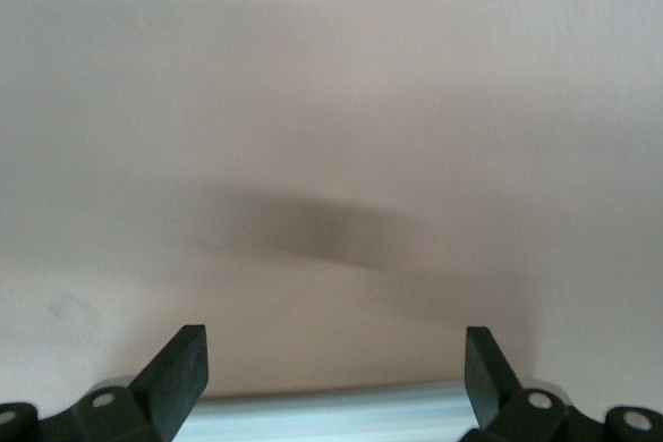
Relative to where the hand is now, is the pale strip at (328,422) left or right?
Left.
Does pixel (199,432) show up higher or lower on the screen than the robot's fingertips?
Lower.
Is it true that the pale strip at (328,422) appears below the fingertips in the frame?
Yes.
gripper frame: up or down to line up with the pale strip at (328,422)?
Down.
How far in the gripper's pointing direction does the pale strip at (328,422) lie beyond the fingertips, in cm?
8.0cm.
